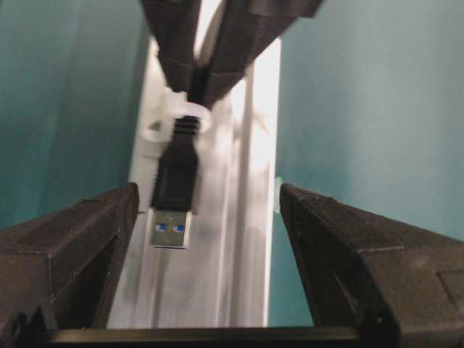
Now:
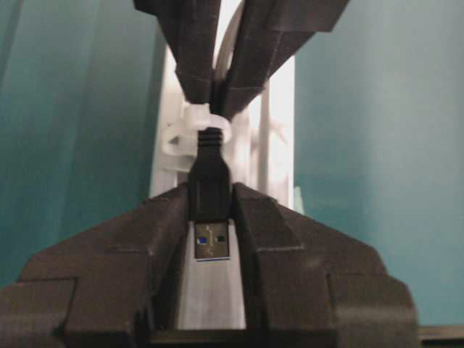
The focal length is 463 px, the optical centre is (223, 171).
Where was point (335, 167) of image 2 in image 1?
[316, 158]
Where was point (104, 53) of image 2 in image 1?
[89, 36]
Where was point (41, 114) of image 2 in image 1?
[24, 96]
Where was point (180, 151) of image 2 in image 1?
[162, 137]
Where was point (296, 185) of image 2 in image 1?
[277, 175]
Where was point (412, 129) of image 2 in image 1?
[395, 122]
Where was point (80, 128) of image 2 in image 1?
[63, 111]
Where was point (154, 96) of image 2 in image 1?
[139, 81]
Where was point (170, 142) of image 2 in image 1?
[150, 128]
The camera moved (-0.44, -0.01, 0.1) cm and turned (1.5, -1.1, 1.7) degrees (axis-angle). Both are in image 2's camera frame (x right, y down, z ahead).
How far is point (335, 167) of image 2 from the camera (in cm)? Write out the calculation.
In image 1: (316, 158)
Lens distortion: small
Without the rotation = (316, 158) rotated by (-1.5, 1.1, -1.7) degrees = (325, 167)
Shift in x = 325 − 335 = -10 px
Pixels from centre = 325 − 223 = 102 px
Depth = (focal length × move right − pixels from centre × move ahead) / shift = (463 × (-0.44) − 102 × 0.1) / (-10) = (-203.72 − 10.2) / (-10) = -213.92 / (-10) = 21.4 cm
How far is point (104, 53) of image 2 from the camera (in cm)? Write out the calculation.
In image 1: (89, 36)
Lens distortion: small
Without the rotation = (89, 36) rotated by (-1.5, 1.1, -1.7) degrees = (96, 54)
Shift in x = 96 − 104 = -8 px, too small to triangulate
Estimated depth ≈ 23.8 cm
